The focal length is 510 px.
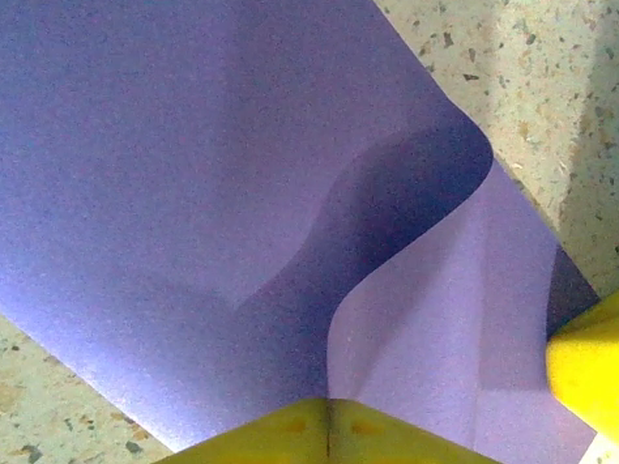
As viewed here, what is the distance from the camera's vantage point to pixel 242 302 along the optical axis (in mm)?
102

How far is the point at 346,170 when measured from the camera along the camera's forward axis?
10.9cm

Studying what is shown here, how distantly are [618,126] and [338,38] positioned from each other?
3.25 inches

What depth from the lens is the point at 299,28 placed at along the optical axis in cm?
10.5

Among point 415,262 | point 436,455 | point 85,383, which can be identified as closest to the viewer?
point 436,455

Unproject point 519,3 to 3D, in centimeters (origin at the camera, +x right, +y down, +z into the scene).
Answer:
(5.1, -5.6, 12.3)

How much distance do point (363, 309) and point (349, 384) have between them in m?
0.017

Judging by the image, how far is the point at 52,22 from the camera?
9.0cm

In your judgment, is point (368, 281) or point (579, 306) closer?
point (368, 281)

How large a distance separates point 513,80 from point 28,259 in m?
0.113

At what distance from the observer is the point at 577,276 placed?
13.1 centimetres

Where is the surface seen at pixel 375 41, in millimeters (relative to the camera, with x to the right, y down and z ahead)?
(14, -41, 111)

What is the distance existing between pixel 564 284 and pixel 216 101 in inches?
3.84

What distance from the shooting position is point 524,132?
0.408 feet

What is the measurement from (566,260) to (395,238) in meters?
0.050

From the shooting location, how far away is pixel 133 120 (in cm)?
9.5

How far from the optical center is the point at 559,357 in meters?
0.122

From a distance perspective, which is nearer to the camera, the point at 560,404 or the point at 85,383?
the point at 85,383

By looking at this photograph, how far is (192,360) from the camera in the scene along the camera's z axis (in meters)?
0.099

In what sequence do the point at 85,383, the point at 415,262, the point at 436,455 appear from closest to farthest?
the point at 436,455 → the point at 85,383 → the point at 415,262

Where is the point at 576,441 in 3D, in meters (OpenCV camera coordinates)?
(0.071, 0.056, 0.132)

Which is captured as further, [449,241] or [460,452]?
[449,241]
